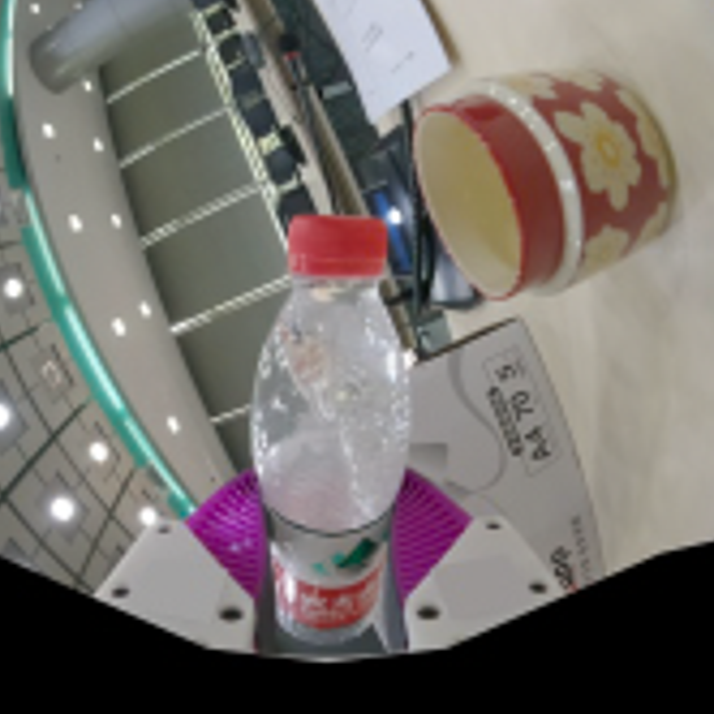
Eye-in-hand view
How far back from the lens is point (569, 557)?
[a] 0.493 metres [b] 0.143 metres [c] 0.266 metres [d] 0.915 metres
Answer: c
If I'm looking through this camera, how far away is the cup located at (535, 187)?
[a] 0.091 metres [b] 0.046 metres
Answer: a
Where along the depth axis is point (509, 402), counting from the camera?
[a] 2.617 metres [b] 1.263 metres [c] 0.294 metres [d] 0.610 metres
Answer: c
Please report the distance between the lens and point (200, 372).
[a] 10.114 metres [b] 20.550 metres [c] 4.978 metres
Answer: c
how about point (238, 101), is it farther than 8.2 metres from the camera
[a] No [b] Yes
Answer: a
